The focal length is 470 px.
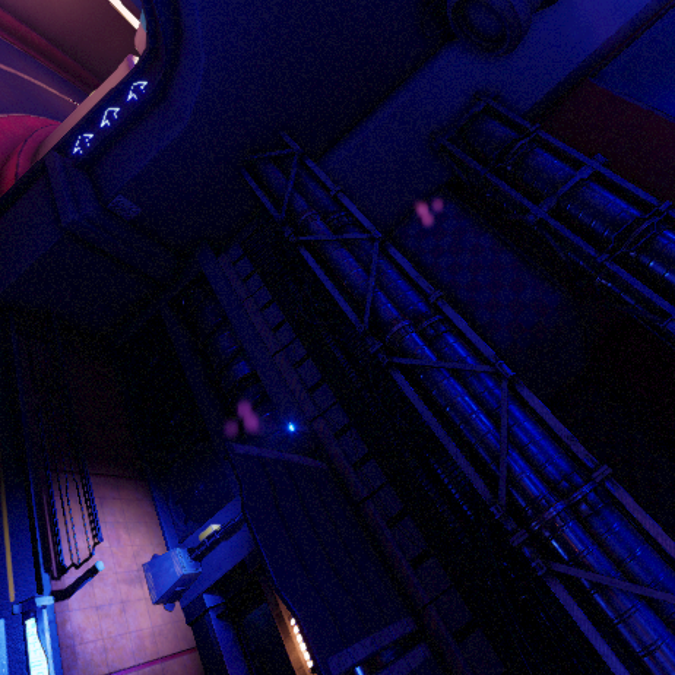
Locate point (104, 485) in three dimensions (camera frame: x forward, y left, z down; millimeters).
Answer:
(13927, 6621, 4144)

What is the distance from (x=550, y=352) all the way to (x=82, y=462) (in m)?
14.3

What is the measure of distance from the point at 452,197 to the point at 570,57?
6.93 m

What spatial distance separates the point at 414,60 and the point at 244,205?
8434mm

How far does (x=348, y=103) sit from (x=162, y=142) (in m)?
6.80

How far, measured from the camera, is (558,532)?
28.5ft

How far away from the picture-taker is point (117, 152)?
52.0ft

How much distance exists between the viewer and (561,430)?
9.19m

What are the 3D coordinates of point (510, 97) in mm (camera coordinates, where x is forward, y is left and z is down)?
(17039, -6660, -9266)

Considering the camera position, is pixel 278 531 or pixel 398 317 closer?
pixel 278 531

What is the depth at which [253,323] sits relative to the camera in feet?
50.9

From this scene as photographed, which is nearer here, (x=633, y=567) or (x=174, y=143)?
(x=633, y=567)

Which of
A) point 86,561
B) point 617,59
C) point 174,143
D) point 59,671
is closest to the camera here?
point 59,671

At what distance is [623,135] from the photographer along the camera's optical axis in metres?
16.0

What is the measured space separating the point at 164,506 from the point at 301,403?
5.68 m

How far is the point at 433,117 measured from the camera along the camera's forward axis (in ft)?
56.1

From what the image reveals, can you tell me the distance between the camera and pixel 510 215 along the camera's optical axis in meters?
15.9

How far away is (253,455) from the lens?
9.49 metres

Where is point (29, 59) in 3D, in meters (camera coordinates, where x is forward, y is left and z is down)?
(37.38, 25.24, -23.05)

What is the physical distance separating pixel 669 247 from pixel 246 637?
1553 centimetres

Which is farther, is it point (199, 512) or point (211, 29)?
point (199, 512)

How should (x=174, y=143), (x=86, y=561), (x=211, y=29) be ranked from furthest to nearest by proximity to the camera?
(x=174, y=143) → (x=211, y=29) → (x=86, y=561)

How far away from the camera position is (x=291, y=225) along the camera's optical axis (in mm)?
15933
